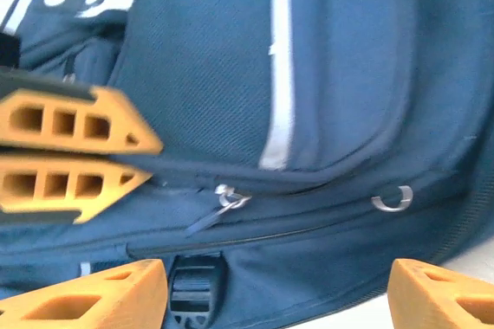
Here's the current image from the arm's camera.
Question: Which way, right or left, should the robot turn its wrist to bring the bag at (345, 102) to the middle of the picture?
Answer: right

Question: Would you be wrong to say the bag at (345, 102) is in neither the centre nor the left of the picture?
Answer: no

